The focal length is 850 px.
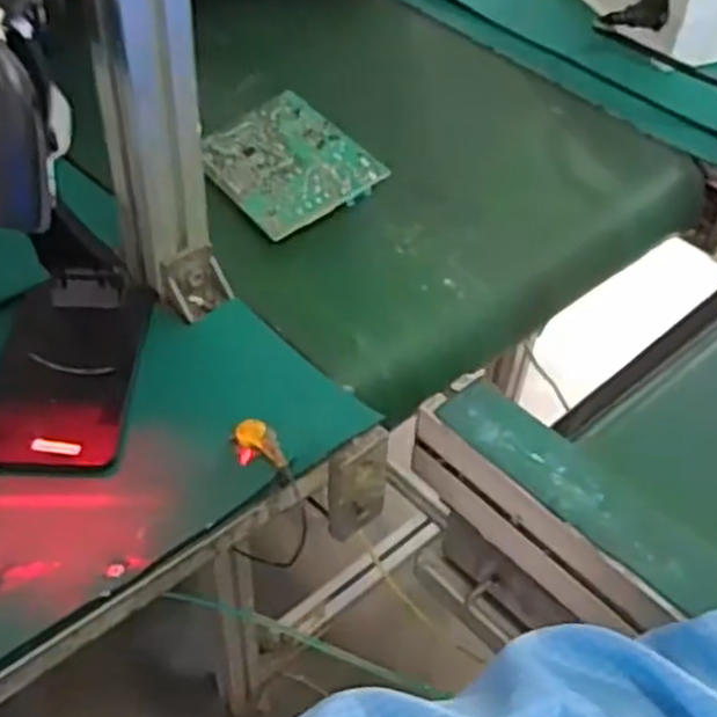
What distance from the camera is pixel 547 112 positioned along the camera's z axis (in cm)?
74.2

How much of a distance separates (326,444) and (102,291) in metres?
0.18

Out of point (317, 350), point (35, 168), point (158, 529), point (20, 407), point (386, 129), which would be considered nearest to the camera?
point (35, 168)

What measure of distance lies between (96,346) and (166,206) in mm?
96

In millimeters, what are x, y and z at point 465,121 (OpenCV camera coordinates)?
(88, -191, 722)

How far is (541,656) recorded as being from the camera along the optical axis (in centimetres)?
34.8

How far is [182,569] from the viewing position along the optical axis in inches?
17.06

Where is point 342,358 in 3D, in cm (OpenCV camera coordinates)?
(-1.0, 0.2, 53.6)

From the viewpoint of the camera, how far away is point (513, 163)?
690 millimetres

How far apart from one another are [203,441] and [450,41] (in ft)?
1.68

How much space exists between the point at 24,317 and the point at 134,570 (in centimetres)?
20.3

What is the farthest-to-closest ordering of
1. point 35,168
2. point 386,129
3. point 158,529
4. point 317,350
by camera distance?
1. point 386,129
2. point 317,350
3. point 158,529
4. point 35,168

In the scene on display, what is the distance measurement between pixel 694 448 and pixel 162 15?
0.37 meters

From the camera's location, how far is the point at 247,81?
2.317 ft

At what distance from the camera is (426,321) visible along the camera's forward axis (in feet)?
1.86

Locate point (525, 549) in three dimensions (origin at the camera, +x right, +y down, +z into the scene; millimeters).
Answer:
(93, 107, 464)

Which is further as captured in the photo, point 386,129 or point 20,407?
point 386,129

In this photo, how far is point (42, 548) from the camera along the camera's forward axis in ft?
1.39

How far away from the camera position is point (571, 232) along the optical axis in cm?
63.8

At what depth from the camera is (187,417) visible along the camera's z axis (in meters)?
0.49

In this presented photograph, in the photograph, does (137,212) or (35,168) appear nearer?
(35,168)

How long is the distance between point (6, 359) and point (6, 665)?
0.639ft
